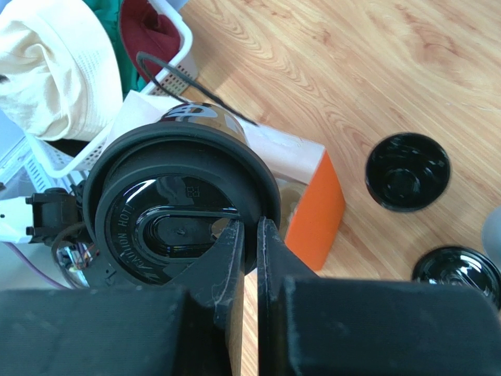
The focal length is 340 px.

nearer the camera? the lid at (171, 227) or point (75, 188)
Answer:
the lid at (171, 227)
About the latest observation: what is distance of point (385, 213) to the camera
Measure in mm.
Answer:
about 489 millimetres
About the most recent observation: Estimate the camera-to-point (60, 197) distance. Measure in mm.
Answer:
about 527 millimetres
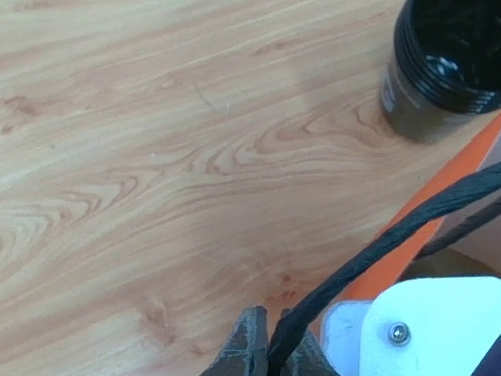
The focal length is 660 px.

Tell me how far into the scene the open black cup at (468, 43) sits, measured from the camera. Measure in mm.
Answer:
about 448 millimetres
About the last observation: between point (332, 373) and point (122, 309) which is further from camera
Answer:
point (122, 309)
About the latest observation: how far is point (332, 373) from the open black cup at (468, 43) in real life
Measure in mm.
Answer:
about 393 millimetres
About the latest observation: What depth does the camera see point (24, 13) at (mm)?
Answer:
about 496 millimetres
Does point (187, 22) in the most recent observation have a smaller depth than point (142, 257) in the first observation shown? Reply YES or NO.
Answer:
NO
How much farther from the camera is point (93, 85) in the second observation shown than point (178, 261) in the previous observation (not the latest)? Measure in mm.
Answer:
333 millimetres
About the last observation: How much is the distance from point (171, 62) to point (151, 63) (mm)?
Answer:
about 15 millimetres
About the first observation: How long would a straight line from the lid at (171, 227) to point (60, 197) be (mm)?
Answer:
about 465 millimetres
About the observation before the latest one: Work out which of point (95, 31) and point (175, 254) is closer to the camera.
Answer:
point (175, 254)
